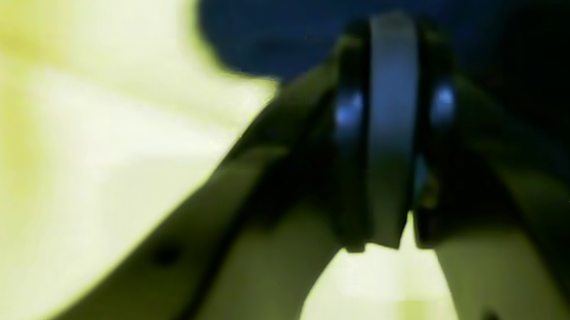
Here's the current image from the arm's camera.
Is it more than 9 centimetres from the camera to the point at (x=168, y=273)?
No.
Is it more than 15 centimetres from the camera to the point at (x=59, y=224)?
Yes.
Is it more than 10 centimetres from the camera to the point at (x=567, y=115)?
Yes.
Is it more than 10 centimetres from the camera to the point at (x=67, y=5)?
Yes.
